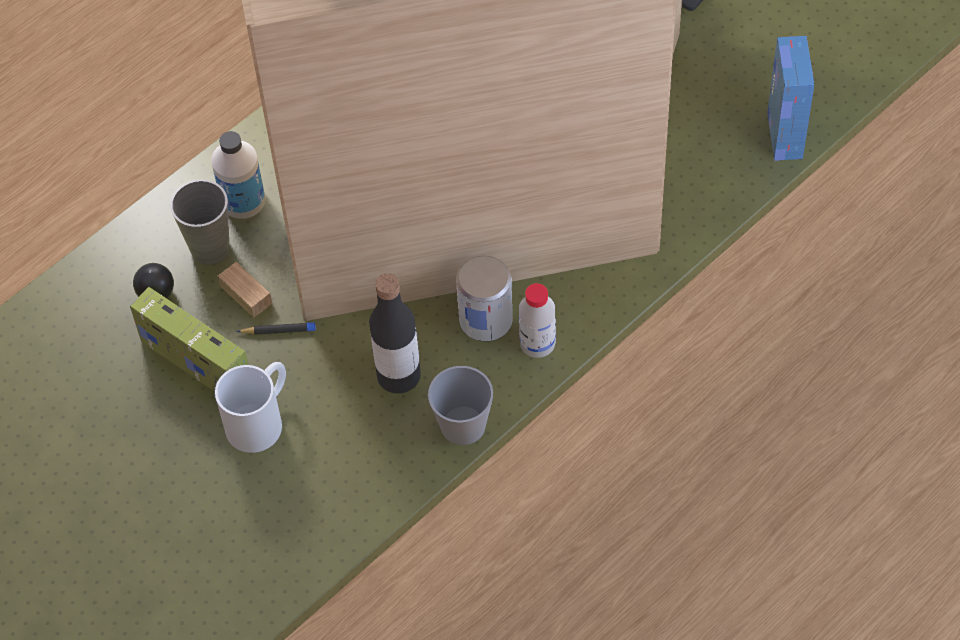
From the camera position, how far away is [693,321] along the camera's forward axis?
13.148 ft

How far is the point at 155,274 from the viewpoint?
118.35 inches

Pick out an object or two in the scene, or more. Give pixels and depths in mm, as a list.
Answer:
- bottle (238, 175): 3032 mm
- cup (203, 219): 3079 mm

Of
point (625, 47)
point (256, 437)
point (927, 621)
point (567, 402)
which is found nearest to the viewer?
point (625, 47)

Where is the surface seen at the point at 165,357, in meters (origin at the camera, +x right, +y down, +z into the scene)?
(-0.432, 0.052, 2.997)

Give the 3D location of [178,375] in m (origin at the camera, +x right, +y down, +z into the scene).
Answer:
(-0.413, 0.076, 2.984)

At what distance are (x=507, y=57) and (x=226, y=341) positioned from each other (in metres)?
0.58

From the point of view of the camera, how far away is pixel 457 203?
2861mm

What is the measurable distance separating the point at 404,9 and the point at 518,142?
0.32m

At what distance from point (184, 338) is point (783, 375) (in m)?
1.40

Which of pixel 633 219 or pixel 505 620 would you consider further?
pixel 505 620

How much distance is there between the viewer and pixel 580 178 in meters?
2.87

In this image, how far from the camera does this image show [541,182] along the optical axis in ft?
9.38

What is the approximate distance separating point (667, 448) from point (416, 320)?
0.98 metres

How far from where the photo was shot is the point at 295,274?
2.93 m

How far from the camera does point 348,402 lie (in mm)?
2953

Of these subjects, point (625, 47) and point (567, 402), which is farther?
point (567, 402)

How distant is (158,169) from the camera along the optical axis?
4.23m
